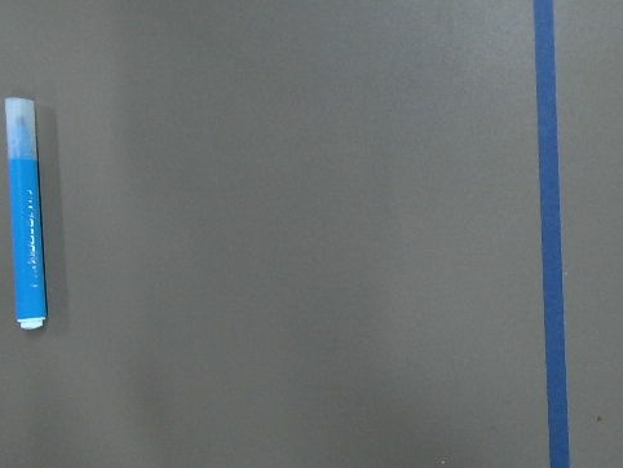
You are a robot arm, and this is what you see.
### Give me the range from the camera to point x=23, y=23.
368 millimetres

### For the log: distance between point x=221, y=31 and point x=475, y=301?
210 millimetres

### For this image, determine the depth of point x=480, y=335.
318 millimetres

